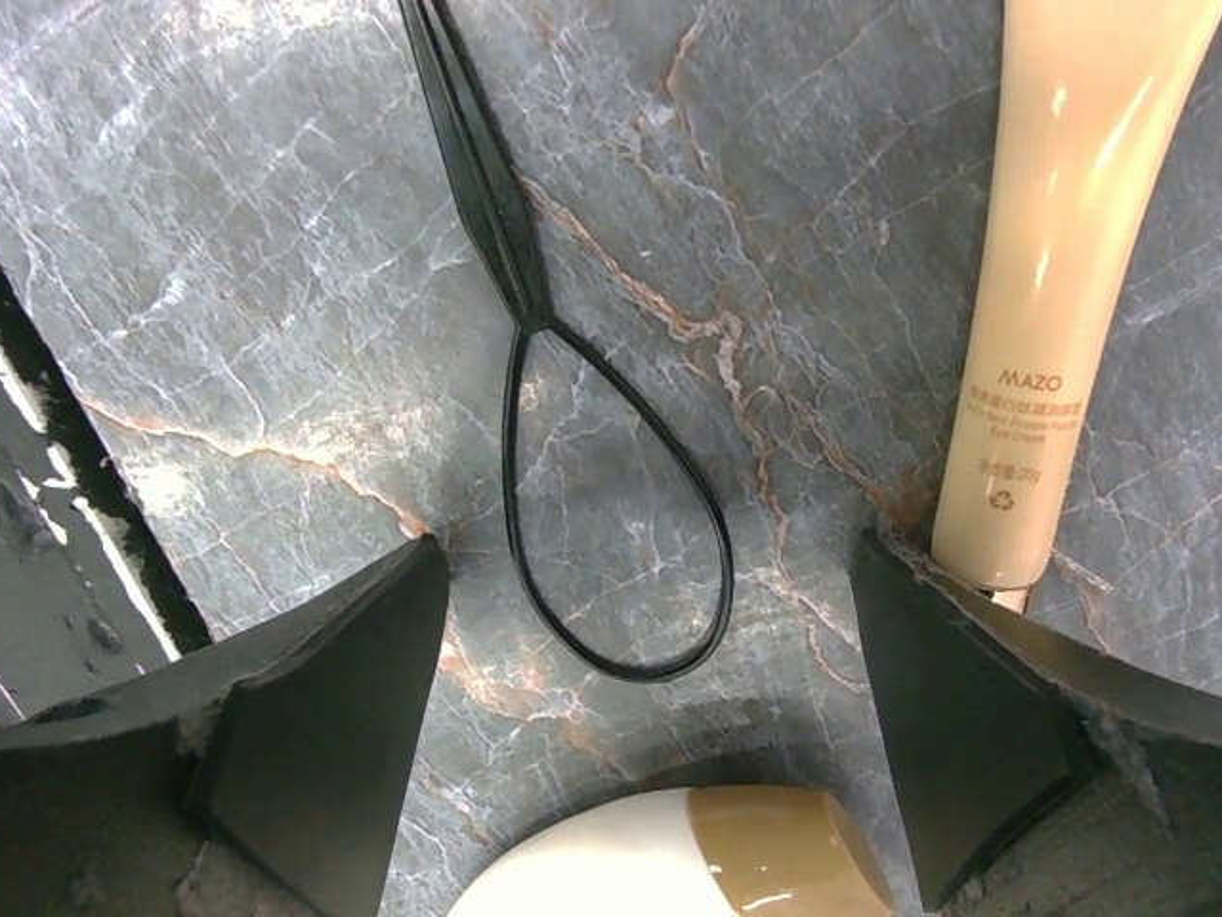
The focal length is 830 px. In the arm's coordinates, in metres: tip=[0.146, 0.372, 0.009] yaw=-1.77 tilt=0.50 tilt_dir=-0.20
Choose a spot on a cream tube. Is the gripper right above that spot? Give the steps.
Cream tube: at (1102, 56)
Where the gripper would land: (647, 546)
Offset right in the picture ~ 0.059 m
Offset up in the picture ~ 0.080 m
Picture right, in the arm's axes = (cos(yaw), sin(yaw)) = (cos(-1.77), sin(-1.77)) = (-0.198, -0.980)
Picture up, in the arm's axes = (-sin(yaw), cos(yaw)) = (0.980, -0.198)
Move = offset right * picture right + offset up * picture up = 0.059 * (-0.198, -0.980) + 0.080 * (0.980, -0.198) = (0.067, -0.074) m
Target = tip + move = (0.146, 0.372) + (0.067, -0.074) = (0.213, 0.298) m
Length of the move = sqrt(0.067**2 + (-0.074)**2) = 0.100 m
Lined up (within 0.02 m)? 0.100 >= 0.02, so no
